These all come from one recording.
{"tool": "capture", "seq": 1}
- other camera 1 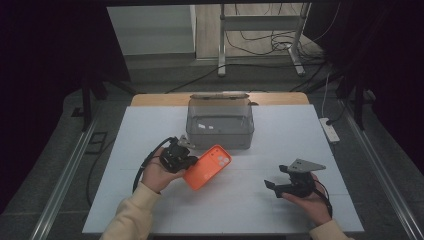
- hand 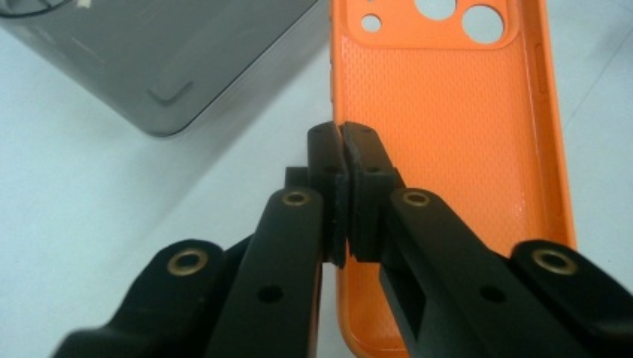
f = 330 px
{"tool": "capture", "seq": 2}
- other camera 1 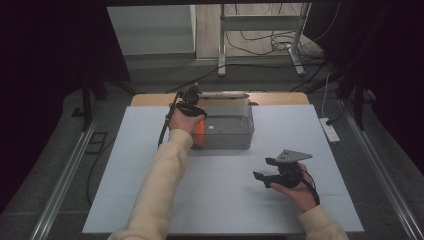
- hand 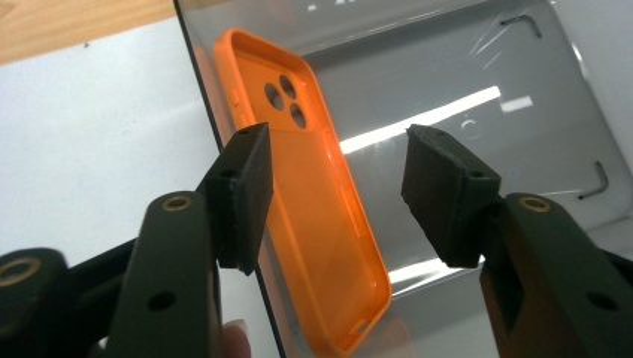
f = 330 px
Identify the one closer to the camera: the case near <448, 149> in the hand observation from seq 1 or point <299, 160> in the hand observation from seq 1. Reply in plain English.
Looks like the case near <448, 149> in the hand observation from seq 1.
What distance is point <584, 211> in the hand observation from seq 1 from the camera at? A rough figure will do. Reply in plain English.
Approximately 18 cm.
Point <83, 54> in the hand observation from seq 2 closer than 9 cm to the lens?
no
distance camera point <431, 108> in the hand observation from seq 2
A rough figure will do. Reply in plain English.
About 21 cm from the camera.
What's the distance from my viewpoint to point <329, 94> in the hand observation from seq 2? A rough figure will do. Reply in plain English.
That's 21 cm.
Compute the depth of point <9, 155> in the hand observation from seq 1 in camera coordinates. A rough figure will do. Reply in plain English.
Roughly 19 cm from the viewpoint.
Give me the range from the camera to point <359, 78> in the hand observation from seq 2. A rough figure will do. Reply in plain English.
Its depth is about 21 cm.
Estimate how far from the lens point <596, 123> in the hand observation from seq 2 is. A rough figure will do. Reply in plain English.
About 21 cm.
